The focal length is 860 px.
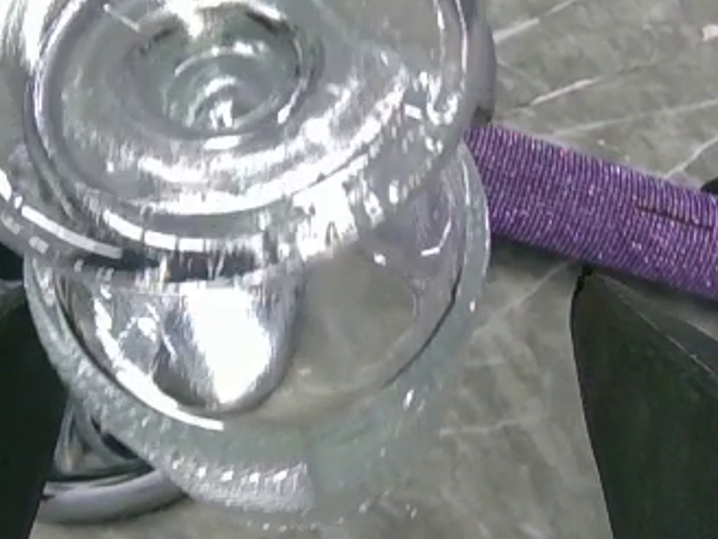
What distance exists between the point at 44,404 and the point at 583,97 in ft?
1.004

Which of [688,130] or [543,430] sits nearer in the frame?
[543,430]

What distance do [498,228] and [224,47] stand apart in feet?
0.814

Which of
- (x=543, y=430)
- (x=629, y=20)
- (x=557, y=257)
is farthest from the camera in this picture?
(x=629, y=20)

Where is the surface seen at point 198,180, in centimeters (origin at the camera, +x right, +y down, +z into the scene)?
(-1.6, -0.9, 8.5)

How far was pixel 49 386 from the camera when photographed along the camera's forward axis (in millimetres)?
139

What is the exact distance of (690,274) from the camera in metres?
0.321

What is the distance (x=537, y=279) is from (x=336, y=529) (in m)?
0.123

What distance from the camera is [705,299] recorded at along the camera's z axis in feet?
1.124

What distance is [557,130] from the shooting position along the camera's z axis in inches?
14.78

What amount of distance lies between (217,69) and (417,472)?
23.7cm

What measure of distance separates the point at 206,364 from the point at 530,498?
0.226 metres

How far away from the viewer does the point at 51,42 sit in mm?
88

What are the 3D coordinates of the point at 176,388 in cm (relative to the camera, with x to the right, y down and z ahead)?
(-2.2, 1.4, 10.5)

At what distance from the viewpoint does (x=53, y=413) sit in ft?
0.461

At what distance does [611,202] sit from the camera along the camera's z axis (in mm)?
320

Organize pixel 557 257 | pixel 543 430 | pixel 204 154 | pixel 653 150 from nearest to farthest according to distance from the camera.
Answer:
pixel 204 154
pixel 543 430
pixel 557 257
pixel 653 150

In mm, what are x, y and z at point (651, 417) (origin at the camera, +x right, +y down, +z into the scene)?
(38, 19, 113)

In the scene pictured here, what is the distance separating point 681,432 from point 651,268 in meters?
0.233

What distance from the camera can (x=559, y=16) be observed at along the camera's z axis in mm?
405

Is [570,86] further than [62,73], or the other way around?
[570,86]

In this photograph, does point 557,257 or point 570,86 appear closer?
point 557,257

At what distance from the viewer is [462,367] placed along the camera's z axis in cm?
32.5
